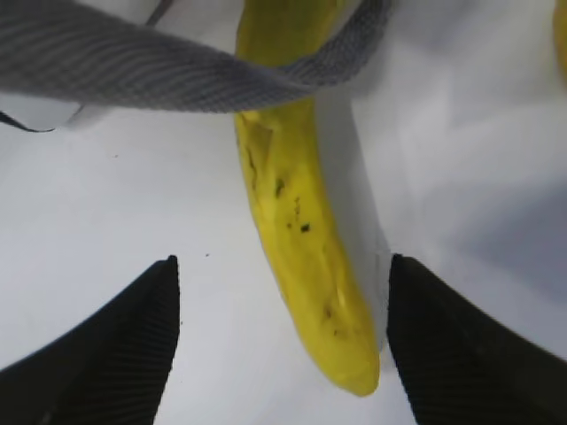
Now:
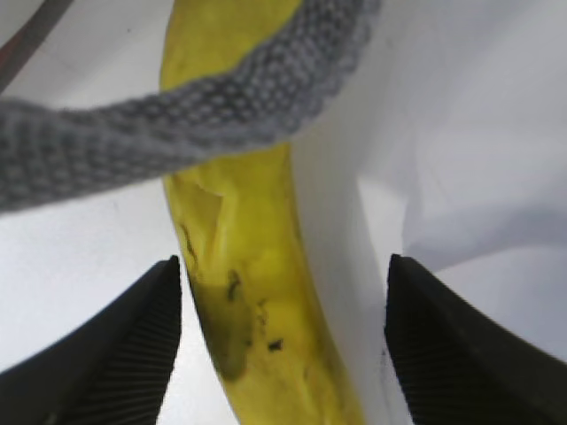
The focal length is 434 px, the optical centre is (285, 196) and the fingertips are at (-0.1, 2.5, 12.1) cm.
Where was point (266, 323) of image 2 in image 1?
[299, 212]
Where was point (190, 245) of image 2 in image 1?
[252, 161]
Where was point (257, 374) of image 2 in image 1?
[293, 247]
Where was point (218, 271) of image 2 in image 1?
[270, 178]
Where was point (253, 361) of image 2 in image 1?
[291, 238]
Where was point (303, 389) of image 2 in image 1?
[322, 259]
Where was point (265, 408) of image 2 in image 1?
[297, 269]
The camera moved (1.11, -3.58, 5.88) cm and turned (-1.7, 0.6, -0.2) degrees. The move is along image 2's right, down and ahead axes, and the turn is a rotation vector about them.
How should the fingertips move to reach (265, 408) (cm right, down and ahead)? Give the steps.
Same point in image 1: (297, 269)
Lens distortion: small
Corrected for the turn = (297, 269) rotated by (1.7, -0.6, 0.2) degrees = (292, 256)
Parallax in y = 256 - 408 = -152 px
Pixels from centre = 256 - 196 = 60 px
Depth = (focal length · move down - pixels from centre · move ahead) / parallax = (434 · (-3.58) - 60 · 5.88) / (-152) = (-1553.72 - 352.8) / (-152) = -1906.52 / (-152) = 12.5 cm
Right of the camera = (x - centre x) · depth / focal length = (265 - 285) · 12.5 / 434 = -0.6 cm
Down from the camera = (y - centre y) · depth / focal length = (408 - 196) · 12.5 / 434 = 6.1 cm
From the fingertips = (right, down, depth) - fingertips = (-0.6, 6.1, 12.5) - (-0.1, 2.5, 12.1) = (-0.5, 3.6, 0.4) cm
Would the fingertips close on that exact spot? no
